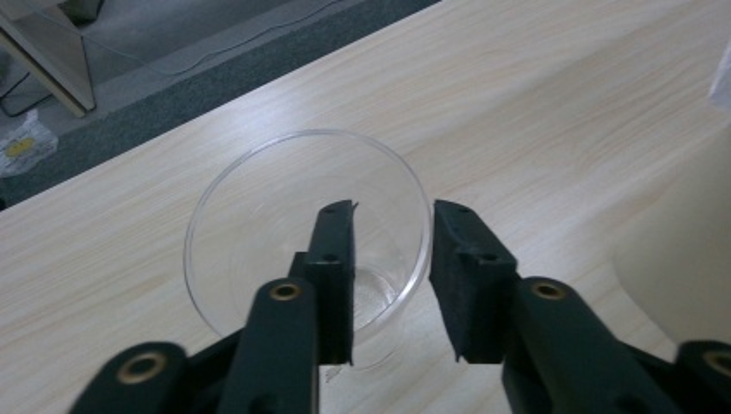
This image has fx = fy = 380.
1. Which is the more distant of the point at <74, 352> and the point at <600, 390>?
The point at <74, 352>.
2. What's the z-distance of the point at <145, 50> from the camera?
Roughly 1.462 meters.
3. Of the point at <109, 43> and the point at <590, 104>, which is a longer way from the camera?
The point at <109, 43>.
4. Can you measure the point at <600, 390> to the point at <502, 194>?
Roughly 0.170 meters.
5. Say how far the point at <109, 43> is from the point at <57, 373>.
Roughly 1.774 meters.
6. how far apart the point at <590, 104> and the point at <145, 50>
Roughly 1.682 meters.
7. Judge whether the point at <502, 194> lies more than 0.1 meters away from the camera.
Yes.
